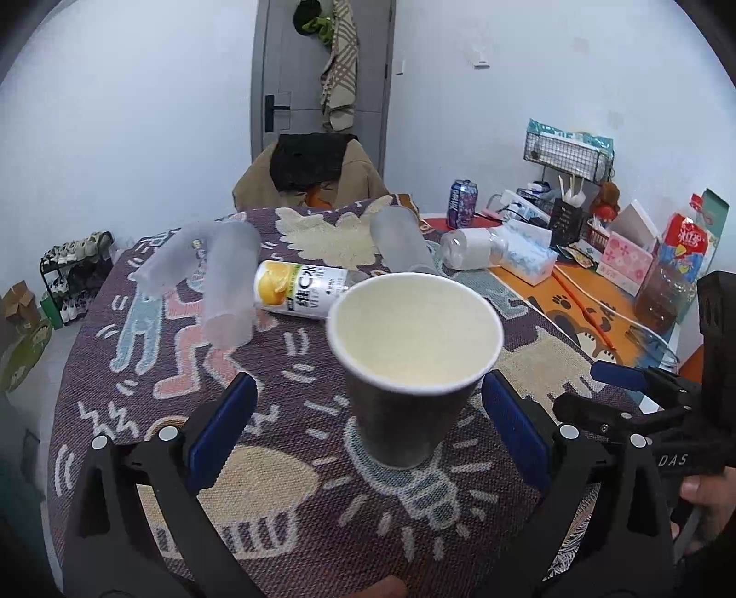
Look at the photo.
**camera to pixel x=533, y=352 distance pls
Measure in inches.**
11.9 inches

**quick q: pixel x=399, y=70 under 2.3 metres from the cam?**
yes

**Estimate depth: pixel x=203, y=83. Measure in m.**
1.064 metres

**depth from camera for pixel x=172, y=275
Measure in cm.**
35.4 centimetres

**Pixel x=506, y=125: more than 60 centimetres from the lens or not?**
yes

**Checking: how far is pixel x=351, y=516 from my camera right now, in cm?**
16.0 centimetres

